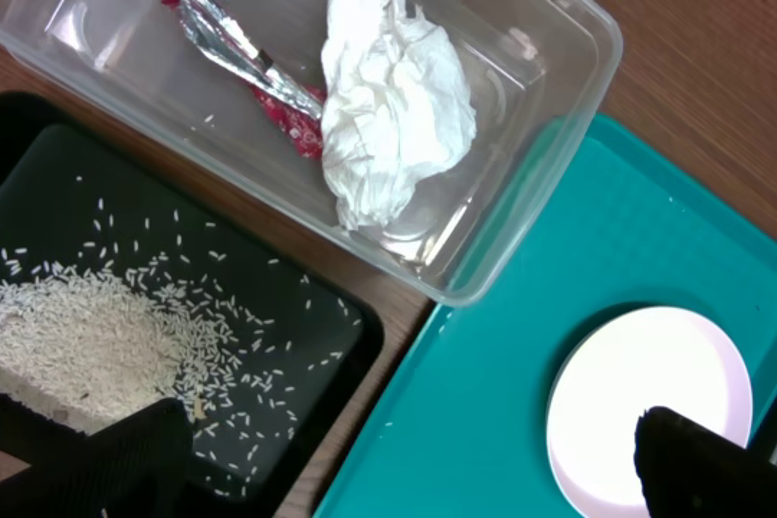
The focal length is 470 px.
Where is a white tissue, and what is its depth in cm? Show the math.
Location: (400, 114)
Edges: (323, 115), (474, 115)
Size in the image = 474 - 323 = 151 px
True size ≈ 10.0 cm
Distance = focal length × true size / size in the image = 470 × 10.0 / 151 = 31.1 cm
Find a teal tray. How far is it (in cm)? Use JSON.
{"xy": [636, 243], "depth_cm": 38.5}
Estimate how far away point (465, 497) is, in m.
0.369
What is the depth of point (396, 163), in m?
0.300
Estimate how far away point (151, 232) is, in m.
0.313
